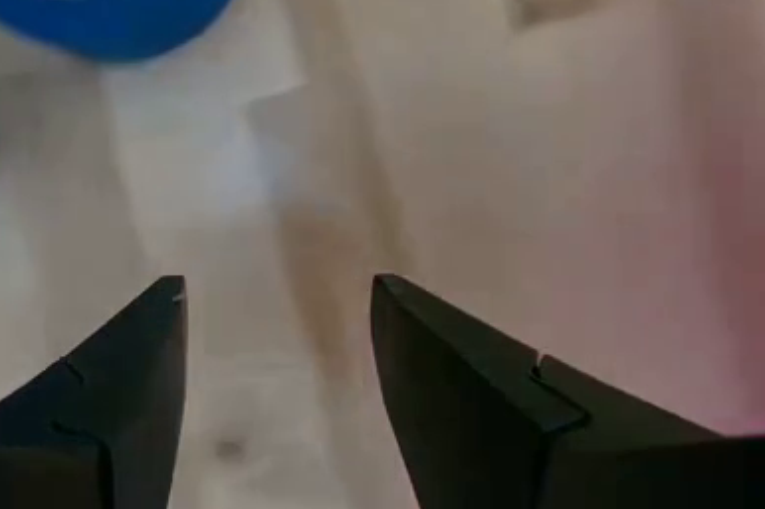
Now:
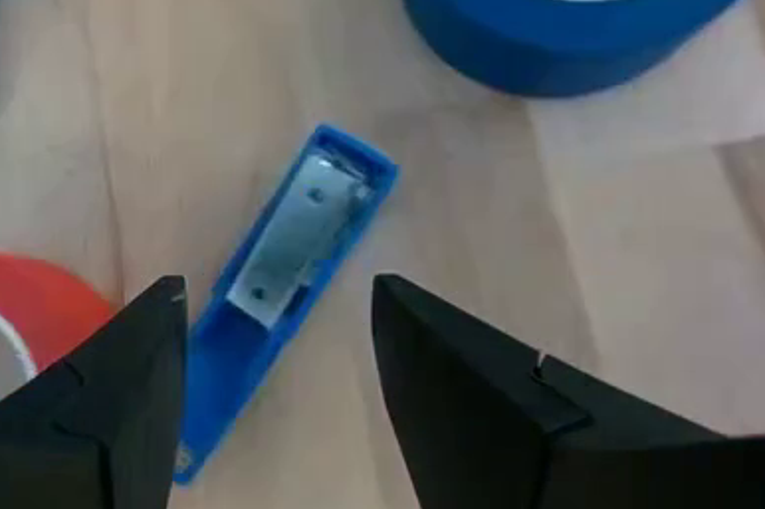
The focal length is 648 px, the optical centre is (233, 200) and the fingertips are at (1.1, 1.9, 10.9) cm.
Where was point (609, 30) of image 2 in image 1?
[109, 18]
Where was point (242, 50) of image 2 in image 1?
out of view
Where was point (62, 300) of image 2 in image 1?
out of view
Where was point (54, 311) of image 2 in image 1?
out of view
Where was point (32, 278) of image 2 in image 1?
out of view
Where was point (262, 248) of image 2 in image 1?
out of view
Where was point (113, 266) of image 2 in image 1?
out of view
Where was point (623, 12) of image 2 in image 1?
[113, 1]
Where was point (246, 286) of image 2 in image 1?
out of view
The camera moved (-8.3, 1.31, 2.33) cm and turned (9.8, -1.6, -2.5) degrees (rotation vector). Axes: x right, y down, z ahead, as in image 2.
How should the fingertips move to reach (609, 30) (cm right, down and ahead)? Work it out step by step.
In image 1: (109, 18)
Lens distortion: small
Without the rotation = (109, 18) rotated by (-9.8, 1.6, 2.5) degrees = (137, 129)
Disparity in x = 137 − 609 = -472 px
Pixels from centre = 137 − 233 = -96 px
Depth = (focal length × move right − pixels from centre × move ahead) ÷ disparity = (648 × (-8.3) − (-96) × 2.33) ÷ (-472) = (-5378.4 − (-223.68)) ÷ (-472) = -5154.72 ÷ (-472) = 10.9 cm
Right of the camera = (x − centre x) × depth ÷ focal length = (609 − 233) × 10.9 ÷ 648 = 6.3 cm
Down from the camera = (y − centre y) × depth ÷ focal length = (30 − 200) × 10.9 ÷ 648 = -2.9 cm
From the fingertips = (right, down, depth) − fingertips = (6.3, -2.9, 10.9) − (1.1, 1.9, 10.9) = (5.2, -4.8, 0.0) cm
If I closed now, would that point be between the fingertips? no
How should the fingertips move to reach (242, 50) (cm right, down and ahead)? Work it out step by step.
In image 1: out of view, so can't triangulate
Depth by eye ≈ 14.1 cm
Right of the camera = (x − centre x) × depth ÷ focal length = (242 − 233) × 14.1 ÷ 648 = 0.2 cm
Down from the camera = (y − centre y) × depth ÷ focal length = (50 − 200) × 14.1 ÷ 648 = -3.3 cm
From the fingertips = (right, down, depth) − fingertips = (0.2, -3.3, 14.1) − (1.1, 1.9, 10.9) = (-0.9, -5.2, 3.2) cm
If I closed now, would that point be between the fingertips? no
